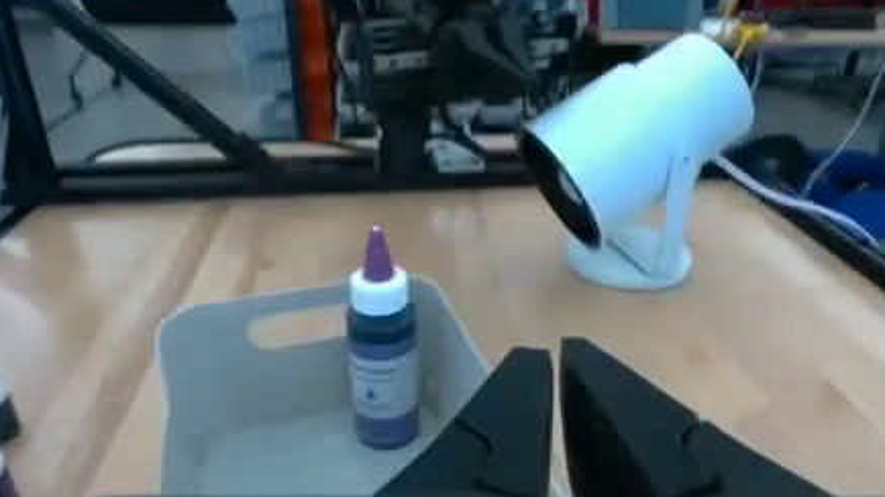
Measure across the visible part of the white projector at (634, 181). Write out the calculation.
Actual size ≈ 15.9 cm
Endpoints: (559, 218), (751, 125)
Size in the image = √((751 - 559)² + (218 - 125)²) = 213 px
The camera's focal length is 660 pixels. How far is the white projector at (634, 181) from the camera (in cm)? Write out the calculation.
Distance from the camera = focal length · actual size / size in the image = 660 · 15.9 / 213 = 49.3 cm
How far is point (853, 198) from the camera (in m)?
2.325
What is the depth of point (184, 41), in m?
3.595
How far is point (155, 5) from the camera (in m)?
3.515
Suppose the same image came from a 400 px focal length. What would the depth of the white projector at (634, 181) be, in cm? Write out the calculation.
Distance from the camera = focal length · actual size / size in the image = 400 · 15.9 / 213 = 29.9 cm
